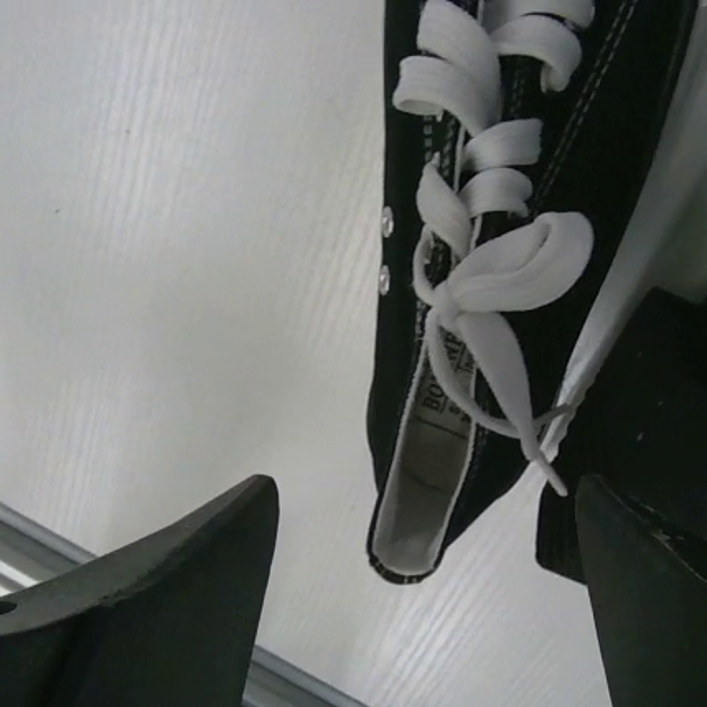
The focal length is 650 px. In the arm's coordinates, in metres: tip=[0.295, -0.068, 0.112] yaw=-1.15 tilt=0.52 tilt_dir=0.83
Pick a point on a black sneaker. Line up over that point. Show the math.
Black sneaker: at (501, 279)
Going straight down, the gripper lands at: (458, 418)
Gap right in the image ≈ 0.015 m
Gap up in the image ≈ 0.049 m
Image right, in the arm's axes = (cos(yaw), sin(yaw)) = (cos(-1.15), sin(-1.15)) = (0.408, -0.913)
Image up, in the arm's axes = (-sin(yaw), cos(yaw)) = (0.913, 0.408)
Move = gap right × image right + gap up × image up = 0.015 × (0.408, -0.913) + 0.049 × (0.913, 0.408) = (0.051, 0.006) m
New position = tip + move = (0.295, -0.068) + (0.051, 0.006) = (0.346, -0.062) m
Distance to move = √(0.051² + 0.006²) = 0.051 m
Already lined up (within 0.02 m)? 0.051 ≥ 0.02, so no
